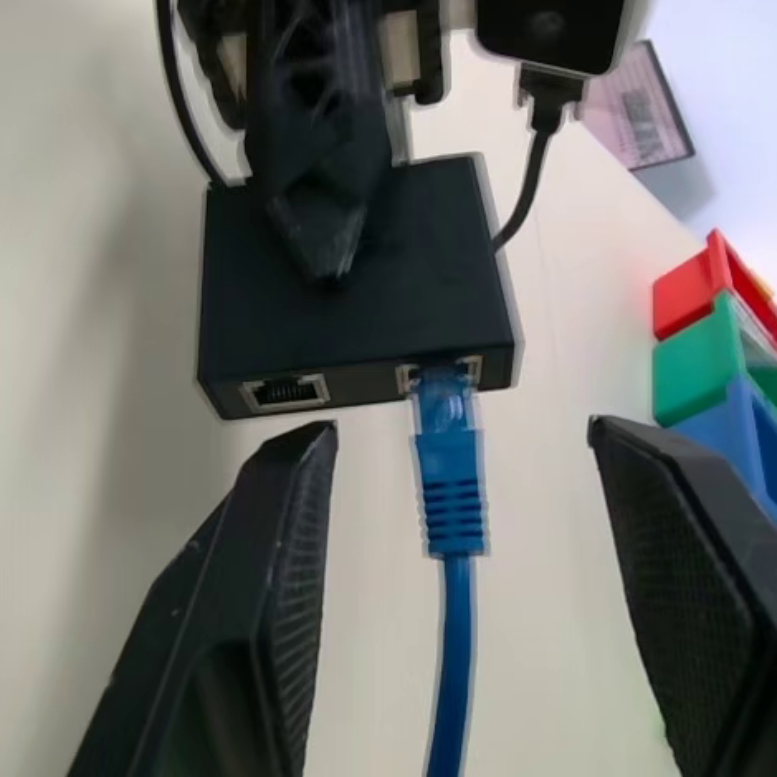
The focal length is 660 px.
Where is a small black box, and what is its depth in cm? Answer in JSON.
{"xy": [288, 343], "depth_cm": 12.2}
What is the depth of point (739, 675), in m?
0.061
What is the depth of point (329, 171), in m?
0.125
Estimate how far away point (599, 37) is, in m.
0.159
